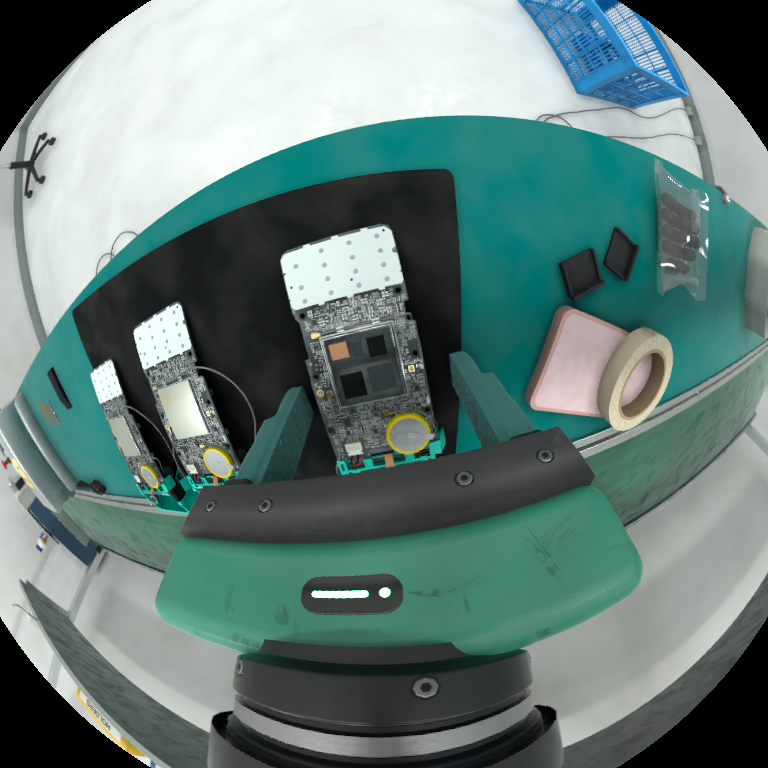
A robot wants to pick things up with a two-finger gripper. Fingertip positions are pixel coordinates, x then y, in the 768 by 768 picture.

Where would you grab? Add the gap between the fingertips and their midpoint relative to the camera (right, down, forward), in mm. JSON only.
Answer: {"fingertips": [[607, 243], [635, 270]], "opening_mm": 38, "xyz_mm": [162, -86, 118]}

